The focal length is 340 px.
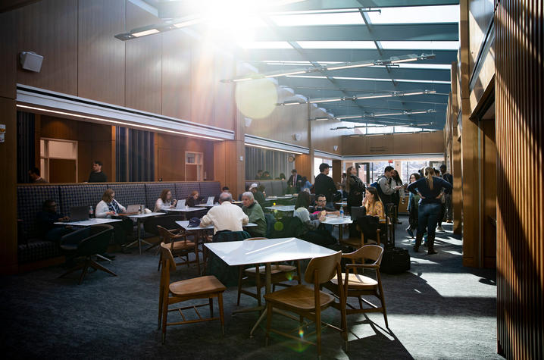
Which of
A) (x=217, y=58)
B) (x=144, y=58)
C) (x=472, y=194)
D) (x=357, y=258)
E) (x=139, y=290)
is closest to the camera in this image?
(x=357, y=258)

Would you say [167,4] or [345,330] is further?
[167,4]

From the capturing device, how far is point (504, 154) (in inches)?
107

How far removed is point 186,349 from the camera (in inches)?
118

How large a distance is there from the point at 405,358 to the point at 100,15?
7.98 metres

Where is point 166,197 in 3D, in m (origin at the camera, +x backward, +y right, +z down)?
(-8.18, -2.53, 0.42)

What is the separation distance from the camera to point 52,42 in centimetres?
618

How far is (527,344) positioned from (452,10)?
7.04m

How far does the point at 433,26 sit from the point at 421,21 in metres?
0.29

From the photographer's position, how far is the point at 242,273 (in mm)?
4312

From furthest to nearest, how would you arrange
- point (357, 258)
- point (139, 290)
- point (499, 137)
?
point (139, 290) → point (357, 258) → point (499, 137)

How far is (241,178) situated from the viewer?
11680mm

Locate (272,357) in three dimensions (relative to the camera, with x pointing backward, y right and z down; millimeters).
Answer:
(-2844, 3, 1477)

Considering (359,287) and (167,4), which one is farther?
(167,4)

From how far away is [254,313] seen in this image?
152 inches

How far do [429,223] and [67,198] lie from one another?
7.14 metres

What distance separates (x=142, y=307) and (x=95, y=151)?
342 inches

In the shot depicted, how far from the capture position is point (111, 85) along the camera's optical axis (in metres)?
7.34

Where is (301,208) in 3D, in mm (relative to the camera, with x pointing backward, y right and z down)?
(-5555, 487, 468)

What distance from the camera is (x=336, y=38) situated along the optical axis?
337 inches

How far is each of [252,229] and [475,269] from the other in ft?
12.3

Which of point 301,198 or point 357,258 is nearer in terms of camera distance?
point 357,258

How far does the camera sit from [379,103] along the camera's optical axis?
1661 centimetres
